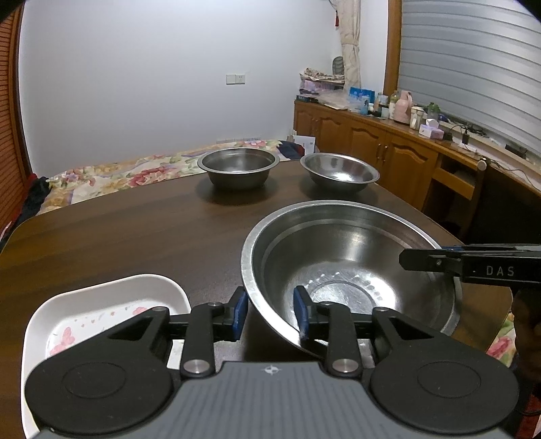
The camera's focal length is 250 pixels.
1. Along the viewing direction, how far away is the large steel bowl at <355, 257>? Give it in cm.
23.0 centimeters
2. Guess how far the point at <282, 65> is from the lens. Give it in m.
1.893 meters
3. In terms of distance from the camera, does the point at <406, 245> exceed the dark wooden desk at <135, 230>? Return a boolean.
false
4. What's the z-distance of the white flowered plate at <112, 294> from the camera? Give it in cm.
17.2 centimeters
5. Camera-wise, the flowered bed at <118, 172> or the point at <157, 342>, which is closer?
the point at <157, 342>
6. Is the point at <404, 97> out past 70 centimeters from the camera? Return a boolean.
true
